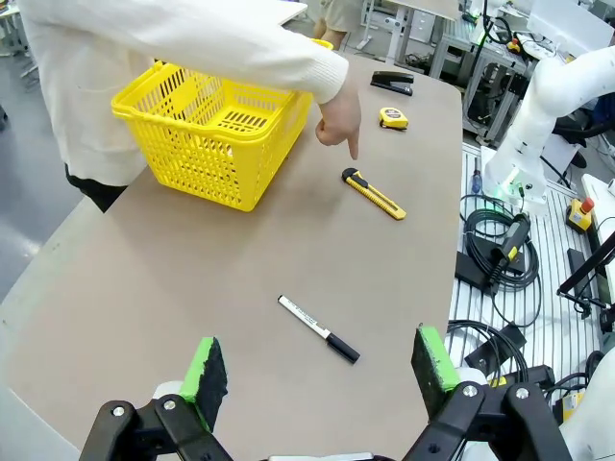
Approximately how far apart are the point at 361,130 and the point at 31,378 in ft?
2.585

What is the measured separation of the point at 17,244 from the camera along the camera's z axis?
1.491 m

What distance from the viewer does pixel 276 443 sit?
1.197 ft

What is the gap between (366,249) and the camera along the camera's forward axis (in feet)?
1.809

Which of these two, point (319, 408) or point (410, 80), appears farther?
point (410, 80)

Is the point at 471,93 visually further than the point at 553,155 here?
Yes

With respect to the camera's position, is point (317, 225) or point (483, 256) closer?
point (317, 225)

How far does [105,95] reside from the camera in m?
0.509

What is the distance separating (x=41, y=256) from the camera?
4.831 feet

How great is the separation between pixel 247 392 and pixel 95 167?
0.525 m

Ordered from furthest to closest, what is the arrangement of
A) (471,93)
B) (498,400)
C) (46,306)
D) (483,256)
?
(471,93), (483,256), (46,306), (498,400)

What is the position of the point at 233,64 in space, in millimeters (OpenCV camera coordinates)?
(-91, -210, 391)

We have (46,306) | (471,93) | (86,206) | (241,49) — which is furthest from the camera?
(471,93)

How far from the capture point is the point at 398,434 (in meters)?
0.379

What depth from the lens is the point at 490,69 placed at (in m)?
2.289

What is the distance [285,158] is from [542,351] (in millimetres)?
685

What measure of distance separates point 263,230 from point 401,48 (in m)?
2.844

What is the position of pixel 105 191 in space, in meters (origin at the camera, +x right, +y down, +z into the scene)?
(-0.434, -0.091, 0.663)

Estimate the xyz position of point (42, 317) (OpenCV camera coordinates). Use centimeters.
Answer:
(-40.8, 13.0, 41.8)

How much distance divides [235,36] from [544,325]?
814mm

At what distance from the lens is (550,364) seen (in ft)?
1.909

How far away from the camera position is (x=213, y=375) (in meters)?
0.121

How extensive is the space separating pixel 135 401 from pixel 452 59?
324.9cm
